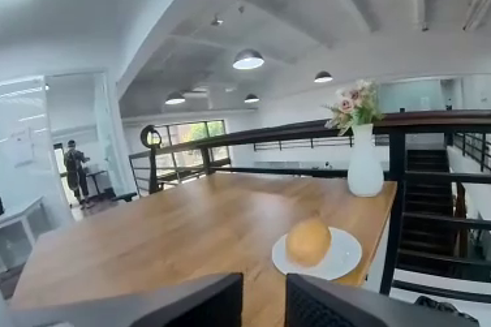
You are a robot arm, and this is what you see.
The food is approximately 7.8 centimeters in width.
